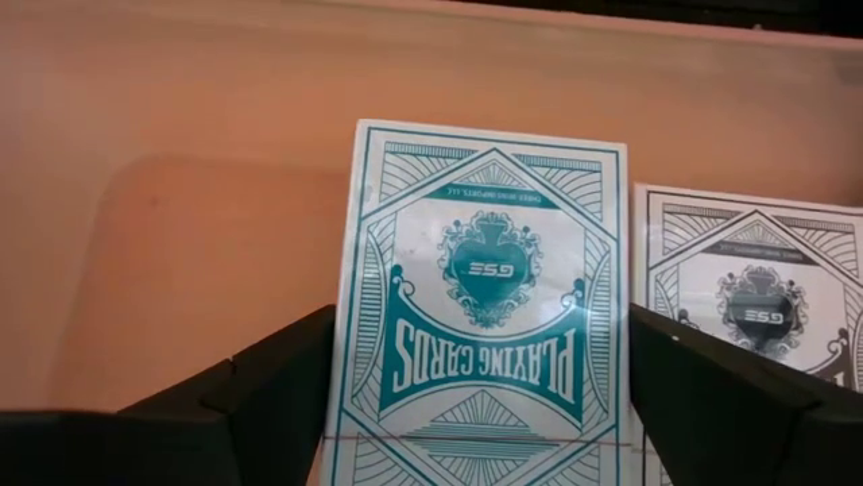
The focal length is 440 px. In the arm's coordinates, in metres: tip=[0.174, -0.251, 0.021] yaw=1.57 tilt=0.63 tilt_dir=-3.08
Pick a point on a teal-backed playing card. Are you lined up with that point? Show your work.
Teal-backed playing card: at (492, 304)
Spot straight below the gripper: (475, 320)
Error right in the picture ≈ 0.003 m
Error up in the picture ≈ 0.001 m
Picture right, in the arm's axes = (cos(yaw), sin(yaw)) = (cos(1.57), sin(1.57)) = (0.001, 1.000)
Picture up, in the arm's axes = (-sin(yaw), cos(yaw)) = (-1.000, 0.001)
Move = error right · picture right + error up · picture up = 0.003 · (0.001, 1.000) + 0.001 · (-1.000, 0.001) = (-0.001, 0.003) m
New position = tip + move = (0.174, -0.251) + (-0.001, 0.003) = (0.173, -0.248) m
Length of the move = √((-0.001)² + 0.003²) = 0.003 m
Lined up (within 0.02 m)? 0.003 < 0.02, so yes
